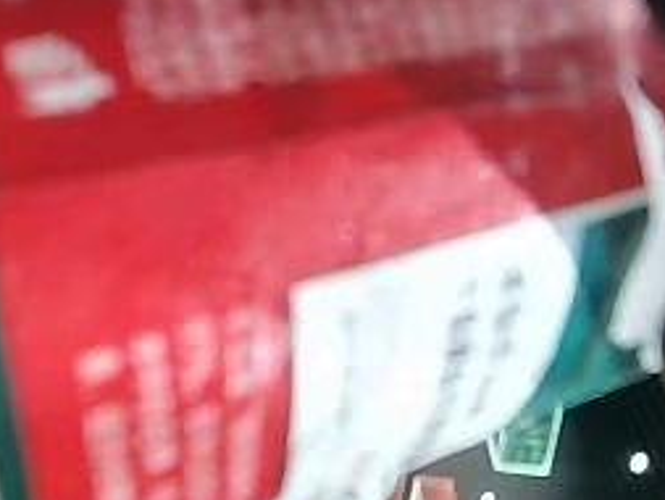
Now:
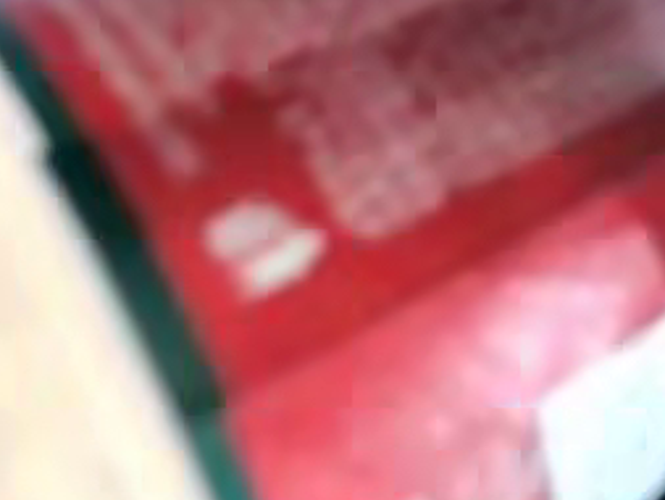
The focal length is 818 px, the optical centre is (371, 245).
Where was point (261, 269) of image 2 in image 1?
moved
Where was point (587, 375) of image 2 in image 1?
moved
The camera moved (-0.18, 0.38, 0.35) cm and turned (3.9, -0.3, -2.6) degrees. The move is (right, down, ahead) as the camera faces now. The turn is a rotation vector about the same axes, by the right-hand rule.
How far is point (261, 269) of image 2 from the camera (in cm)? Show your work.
In image 1: it moved, so can't triangulate
Depth ~ 6.6 cm
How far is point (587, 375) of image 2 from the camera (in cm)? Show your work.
In image 1: it moved, so can't triangulate
Depth ~ 7.3 cm
